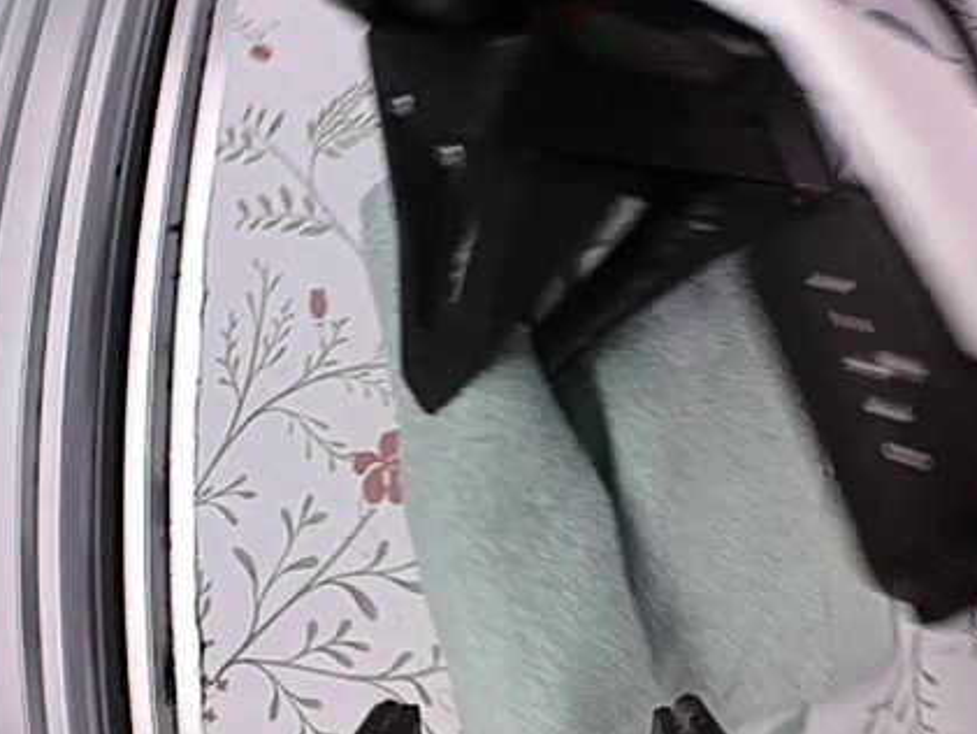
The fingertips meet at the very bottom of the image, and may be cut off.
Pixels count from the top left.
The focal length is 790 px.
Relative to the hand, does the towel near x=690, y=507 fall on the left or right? right
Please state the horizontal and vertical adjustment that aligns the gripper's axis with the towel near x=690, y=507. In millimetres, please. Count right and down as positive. (36, 23)
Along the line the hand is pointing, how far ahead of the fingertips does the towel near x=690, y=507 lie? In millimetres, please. 77
